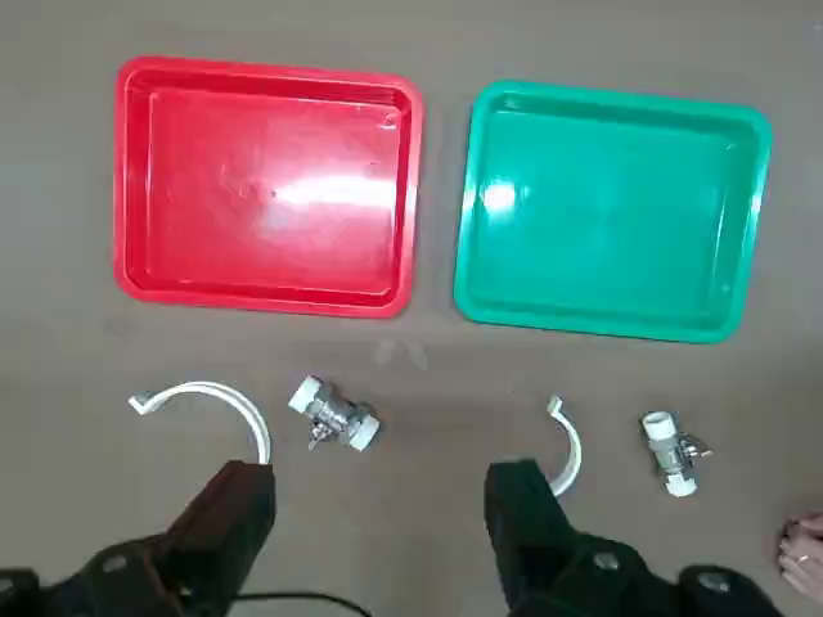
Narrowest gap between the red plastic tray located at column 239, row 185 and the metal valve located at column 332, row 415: 72 millimeters
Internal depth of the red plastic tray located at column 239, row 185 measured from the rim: 22 millimeters
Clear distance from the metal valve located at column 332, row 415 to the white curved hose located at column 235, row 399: 45 millimeters
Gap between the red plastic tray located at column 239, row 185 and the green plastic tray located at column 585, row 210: 48 millimeters
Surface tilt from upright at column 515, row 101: 32°
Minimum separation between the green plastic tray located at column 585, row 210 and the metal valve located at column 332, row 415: 157 millimeters
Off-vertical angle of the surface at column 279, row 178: 90°
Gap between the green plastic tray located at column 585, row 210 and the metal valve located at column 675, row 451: 84 millimeters
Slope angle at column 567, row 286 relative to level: 0°
